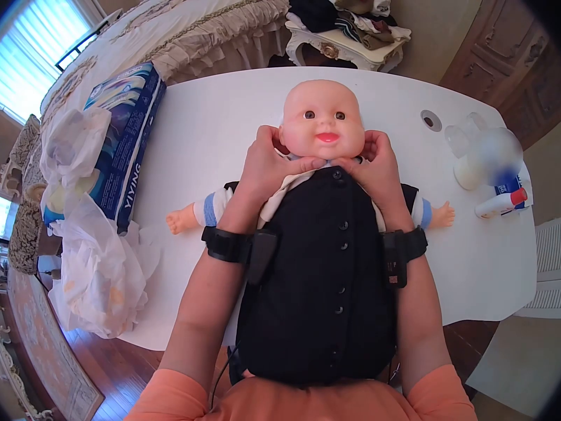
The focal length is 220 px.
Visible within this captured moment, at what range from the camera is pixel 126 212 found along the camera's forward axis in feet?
0.98

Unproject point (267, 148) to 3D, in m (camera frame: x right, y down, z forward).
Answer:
(-0.016, -0.078, 0.263)

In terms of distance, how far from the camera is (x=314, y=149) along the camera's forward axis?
233 mm

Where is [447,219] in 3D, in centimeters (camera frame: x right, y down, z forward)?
(28.5, 1.2, 28.5)

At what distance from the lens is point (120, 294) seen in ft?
0.75

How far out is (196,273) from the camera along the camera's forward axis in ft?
0.82

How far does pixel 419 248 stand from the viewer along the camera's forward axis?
233 mm

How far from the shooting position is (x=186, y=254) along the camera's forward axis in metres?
0.32

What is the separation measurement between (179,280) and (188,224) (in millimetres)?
94

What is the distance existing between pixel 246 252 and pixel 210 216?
0.07 meters

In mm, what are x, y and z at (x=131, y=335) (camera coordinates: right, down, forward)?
(-271, 227, 274)

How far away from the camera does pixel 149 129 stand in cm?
34.9

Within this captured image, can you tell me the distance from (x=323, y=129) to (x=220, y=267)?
0.20 meters

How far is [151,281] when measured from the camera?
1.001 feet

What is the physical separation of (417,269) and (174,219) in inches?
13.79

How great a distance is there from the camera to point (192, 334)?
8.13 inches
